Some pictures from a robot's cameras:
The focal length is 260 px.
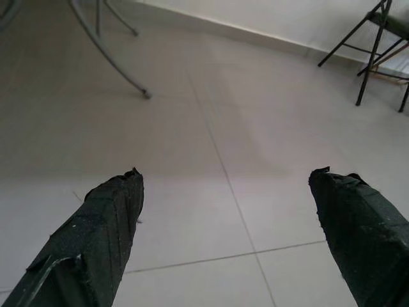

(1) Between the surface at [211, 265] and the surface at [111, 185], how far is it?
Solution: 509 mm
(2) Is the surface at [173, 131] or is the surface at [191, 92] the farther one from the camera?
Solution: the surface at [191, 92]
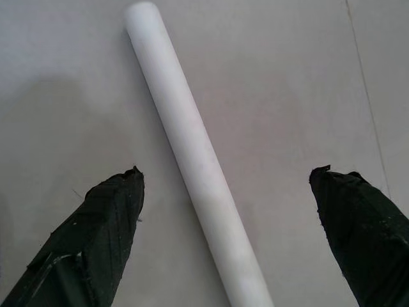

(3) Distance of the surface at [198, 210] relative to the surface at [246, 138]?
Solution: 67 mm
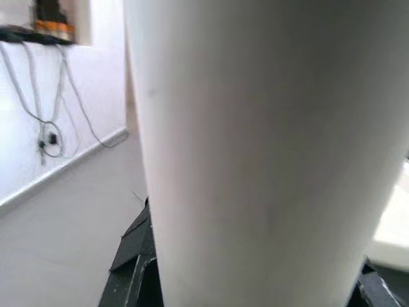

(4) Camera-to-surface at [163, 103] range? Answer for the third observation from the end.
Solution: 862 mm
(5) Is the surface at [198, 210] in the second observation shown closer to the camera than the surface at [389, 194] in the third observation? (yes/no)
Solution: no
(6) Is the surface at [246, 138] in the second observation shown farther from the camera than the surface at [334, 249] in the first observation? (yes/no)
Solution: yes
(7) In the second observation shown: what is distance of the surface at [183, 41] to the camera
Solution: 172 mm
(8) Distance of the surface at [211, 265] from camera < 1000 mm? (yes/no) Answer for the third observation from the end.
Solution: yes
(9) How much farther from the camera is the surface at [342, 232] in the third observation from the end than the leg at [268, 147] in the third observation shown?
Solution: 31 mm
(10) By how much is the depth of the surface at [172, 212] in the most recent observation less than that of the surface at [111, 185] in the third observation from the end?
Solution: 26 mm
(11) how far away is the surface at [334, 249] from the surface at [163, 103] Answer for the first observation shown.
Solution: 821 mm
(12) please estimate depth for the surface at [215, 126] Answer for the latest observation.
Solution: 48 mm
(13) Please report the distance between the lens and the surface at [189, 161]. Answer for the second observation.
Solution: 151 mm
